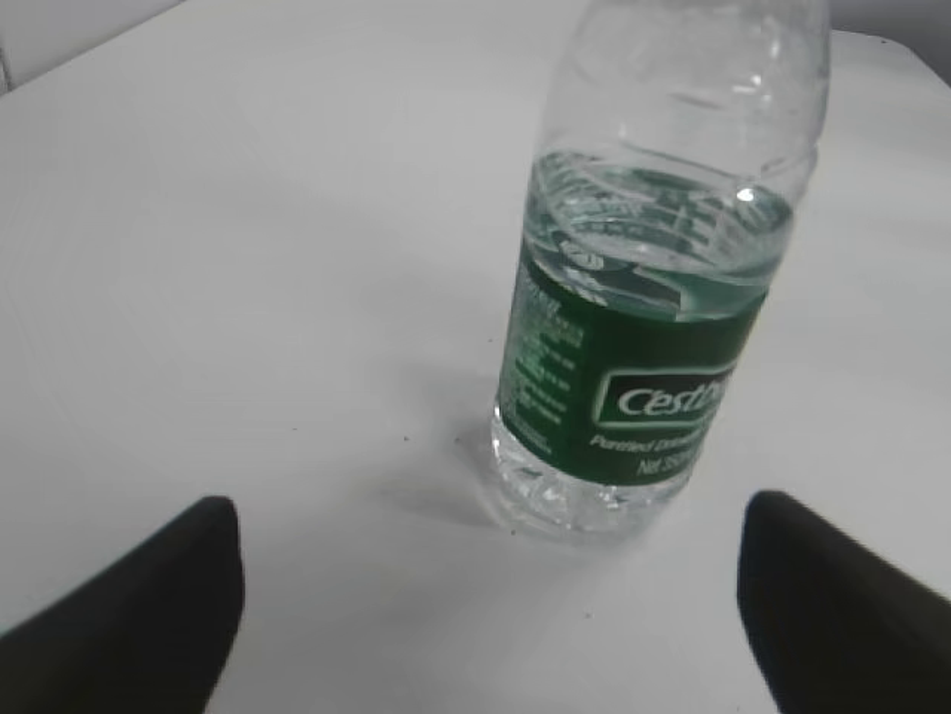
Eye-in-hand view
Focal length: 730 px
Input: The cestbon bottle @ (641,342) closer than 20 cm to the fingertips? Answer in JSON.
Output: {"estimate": true}
